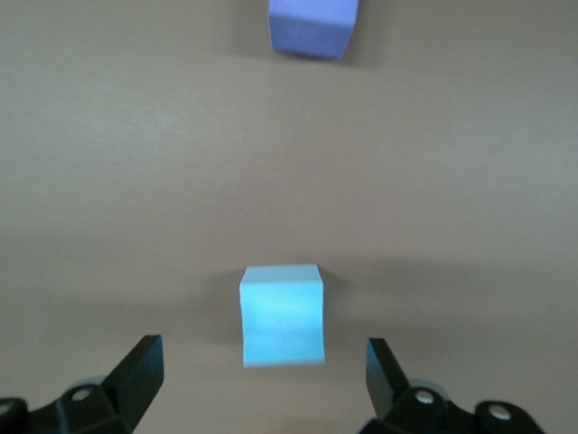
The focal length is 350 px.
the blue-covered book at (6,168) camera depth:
no blue-covered book in this image
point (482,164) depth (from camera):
30.8 cm
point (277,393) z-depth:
31.9 cm
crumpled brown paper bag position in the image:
not in view
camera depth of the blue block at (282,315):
25.2 cm
